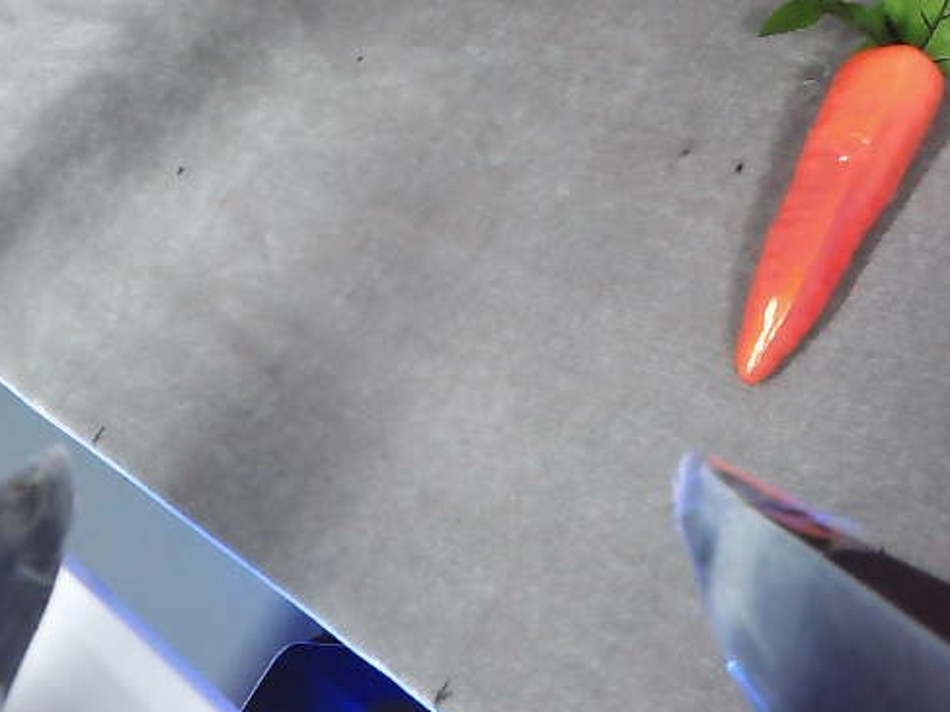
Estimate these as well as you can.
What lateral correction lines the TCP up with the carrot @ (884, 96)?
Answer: 7.4 inches right or so.
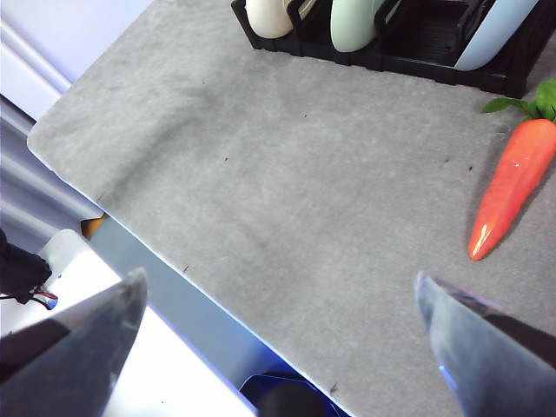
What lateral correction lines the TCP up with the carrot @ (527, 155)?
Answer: 8.3 inches right or so.
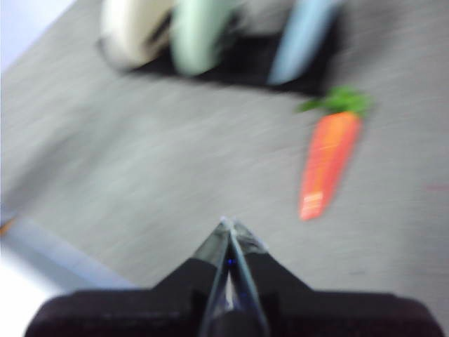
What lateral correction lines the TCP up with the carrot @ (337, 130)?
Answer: 5.1 inches right or so.
